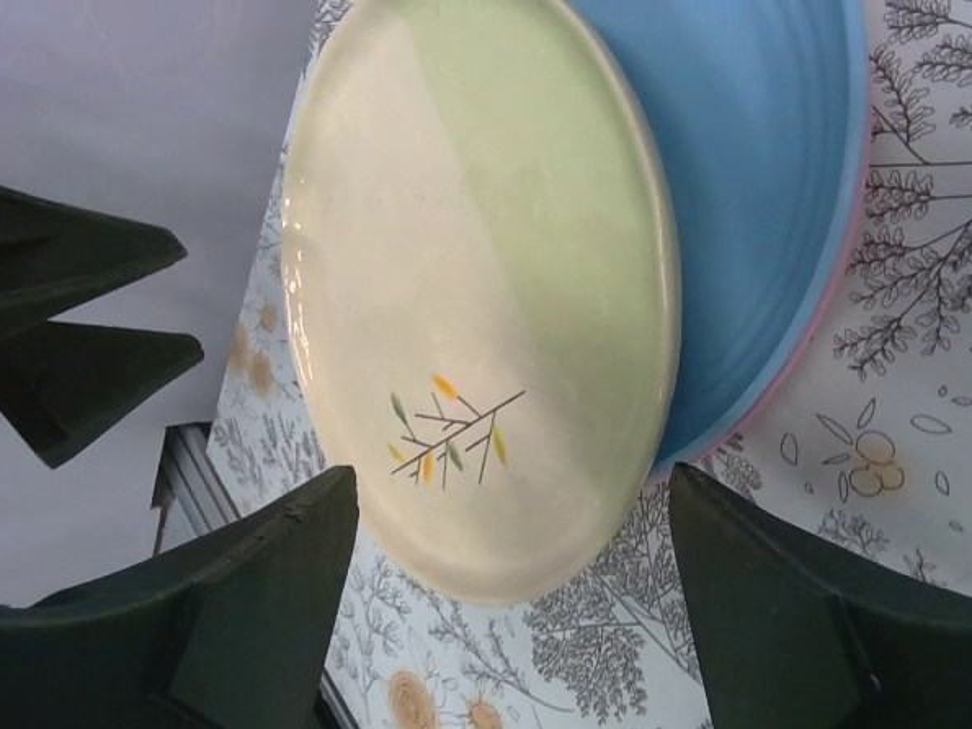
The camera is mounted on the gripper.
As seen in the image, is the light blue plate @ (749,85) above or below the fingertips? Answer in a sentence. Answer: In the image, the light blue plate @ (749,85) is above the fingertips.
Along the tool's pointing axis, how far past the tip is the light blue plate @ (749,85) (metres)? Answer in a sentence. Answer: Looking down the gripper's axis, the fingertips are behind the light blue plate @ (749,85) by 0.089 metres.
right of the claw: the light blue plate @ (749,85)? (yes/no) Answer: yes
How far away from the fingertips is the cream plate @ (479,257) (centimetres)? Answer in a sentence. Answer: The gap from the gripper tips to the cream plate @ (479,257) is around 8.2 centimetres.
